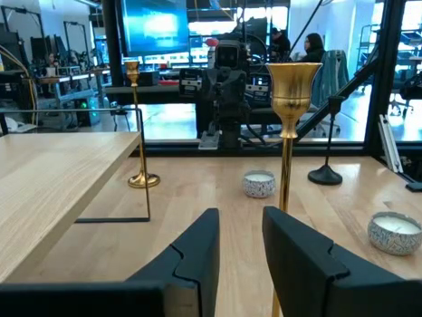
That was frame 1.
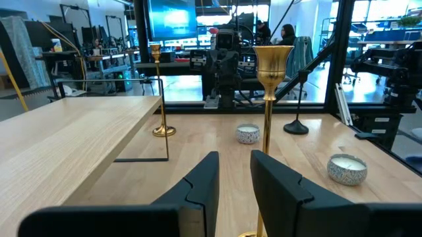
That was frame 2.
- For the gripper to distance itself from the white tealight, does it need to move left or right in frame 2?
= left
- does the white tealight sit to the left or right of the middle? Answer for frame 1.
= right
